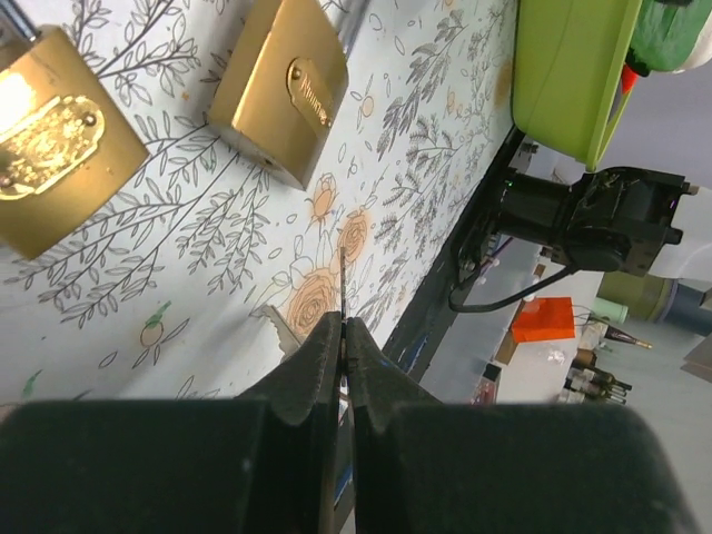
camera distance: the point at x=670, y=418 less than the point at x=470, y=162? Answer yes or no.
no

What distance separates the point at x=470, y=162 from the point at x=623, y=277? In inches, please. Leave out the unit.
102.7

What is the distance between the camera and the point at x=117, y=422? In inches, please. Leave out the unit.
1.3

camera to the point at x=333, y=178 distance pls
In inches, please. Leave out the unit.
7.5

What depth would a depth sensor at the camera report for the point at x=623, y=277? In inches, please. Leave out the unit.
97.6

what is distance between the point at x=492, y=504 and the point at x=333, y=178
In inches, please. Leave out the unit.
6.8

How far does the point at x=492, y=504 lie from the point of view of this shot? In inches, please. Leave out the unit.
1.2

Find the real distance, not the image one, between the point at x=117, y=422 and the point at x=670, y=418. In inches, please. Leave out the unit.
112.2

